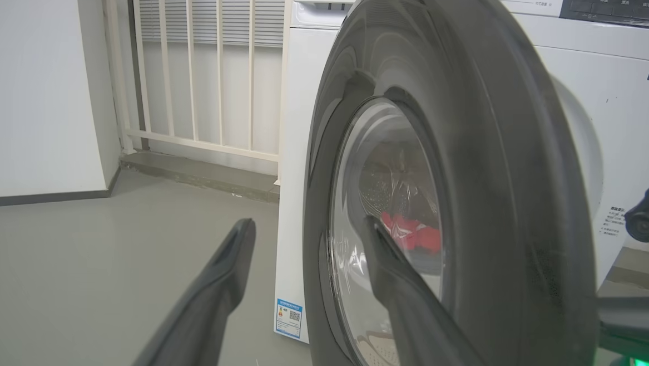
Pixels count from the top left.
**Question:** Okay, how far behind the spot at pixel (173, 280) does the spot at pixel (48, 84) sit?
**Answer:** 30.0 cm.

